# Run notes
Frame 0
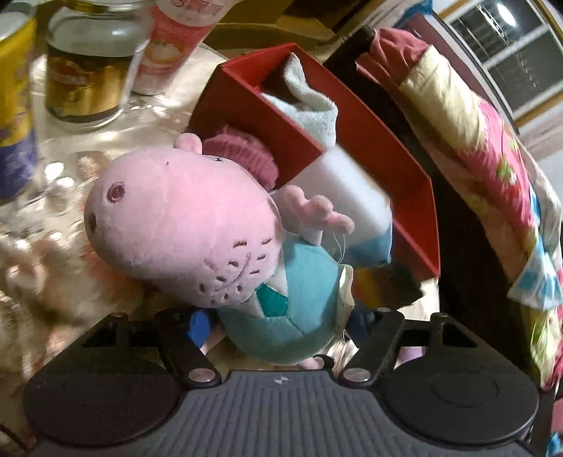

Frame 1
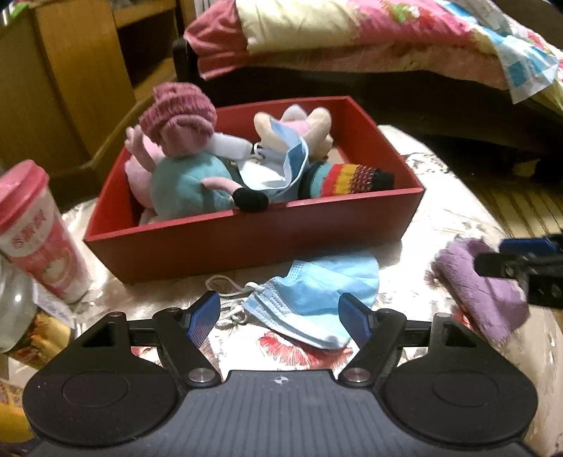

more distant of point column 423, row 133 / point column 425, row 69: Point column 423, row 133.
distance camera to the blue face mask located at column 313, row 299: 0.19 metres.
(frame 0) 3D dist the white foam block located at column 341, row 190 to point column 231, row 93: 0.11 metres.
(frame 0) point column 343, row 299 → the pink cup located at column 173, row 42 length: 0.21 metres.
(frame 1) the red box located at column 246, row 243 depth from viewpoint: 0.20 metres.
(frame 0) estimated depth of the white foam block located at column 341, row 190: 0.17 metres.
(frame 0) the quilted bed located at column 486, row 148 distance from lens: 0.37 metres.
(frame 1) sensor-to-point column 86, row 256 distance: 0.24 metres.
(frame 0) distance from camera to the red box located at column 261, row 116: 0.19 metres.
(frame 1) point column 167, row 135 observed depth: 0.17 metres.
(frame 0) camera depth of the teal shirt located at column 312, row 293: 0.12 metres.
